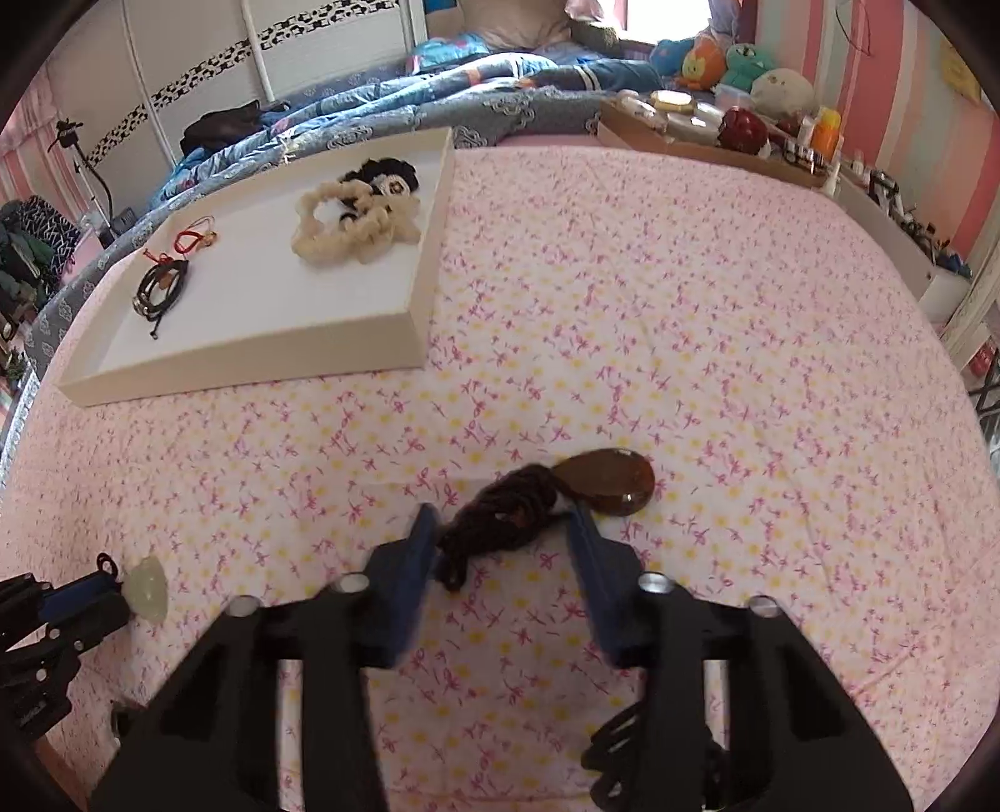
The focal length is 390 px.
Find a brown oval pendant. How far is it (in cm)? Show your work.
Pixel: (610, 480)
Opposite edges: (603, 448), (603, 514)
Size in the image = 514 - 448 = 66 px
Actual size ≈ 2.3 cm
Distance from the camera = focal length * actual size / size in the image = 390 * 2.3 / 66 = 13.6 cm
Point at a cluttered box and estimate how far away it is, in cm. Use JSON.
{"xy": [687, 133], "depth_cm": 35.2}
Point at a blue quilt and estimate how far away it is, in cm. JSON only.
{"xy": [400, 100], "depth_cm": 87.0}
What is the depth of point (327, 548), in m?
0.126
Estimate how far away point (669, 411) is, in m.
0.148
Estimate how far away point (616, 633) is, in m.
0.063
